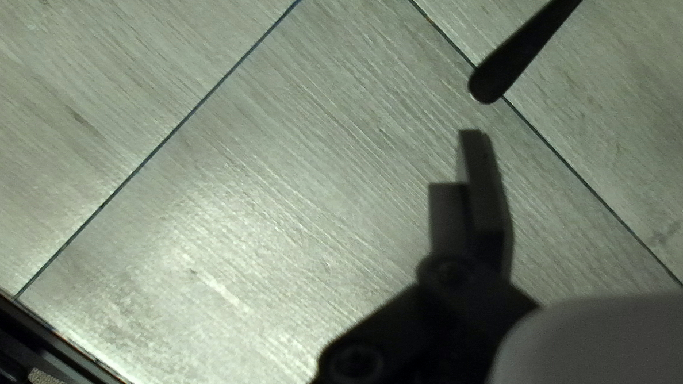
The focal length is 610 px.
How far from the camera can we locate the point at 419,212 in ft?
1.24

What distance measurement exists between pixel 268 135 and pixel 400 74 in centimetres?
8.5

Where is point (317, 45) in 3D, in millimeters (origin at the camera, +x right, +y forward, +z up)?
(-13, 344, 82)

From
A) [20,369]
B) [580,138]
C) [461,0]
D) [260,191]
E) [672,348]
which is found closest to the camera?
[672,348]

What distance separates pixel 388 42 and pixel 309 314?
0.18 meters

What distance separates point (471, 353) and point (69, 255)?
14.08 inches

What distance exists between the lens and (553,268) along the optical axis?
387 mm

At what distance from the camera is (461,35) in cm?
33.5

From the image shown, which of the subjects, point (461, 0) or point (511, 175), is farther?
point (511, 175)

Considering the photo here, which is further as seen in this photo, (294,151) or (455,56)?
(294,151)

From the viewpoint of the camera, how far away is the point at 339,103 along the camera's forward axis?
1.168 feet

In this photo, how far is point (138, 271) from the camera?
1.336 ft

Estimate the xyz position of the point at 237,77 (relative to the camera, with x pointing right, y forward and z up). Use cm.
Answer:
(-5.8, 35.5, 6.5)

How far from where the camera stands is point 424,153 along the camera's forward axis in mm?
364

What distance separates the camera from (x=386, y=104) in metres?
0.35

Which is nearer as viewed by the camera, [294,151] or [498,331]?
[498,331]

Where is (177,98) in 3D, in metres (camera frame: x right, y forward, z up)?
(-0.092, 0.362, 0.054)

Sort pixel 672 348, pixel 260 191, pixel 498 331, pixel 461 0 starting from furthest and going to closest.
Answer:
1. pixel 260 191
2. pixel 461 0
3. pixel 498 331
4. pixel 672 348

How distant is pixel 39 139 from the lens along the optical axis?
0.38 meters

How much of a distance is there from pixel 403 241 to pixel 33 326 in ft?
0.81

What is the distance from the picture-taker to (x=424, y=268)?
109mm

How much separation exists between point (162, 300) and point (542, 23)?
0.29m

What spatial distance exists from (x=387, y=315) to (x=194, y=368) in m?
0.35
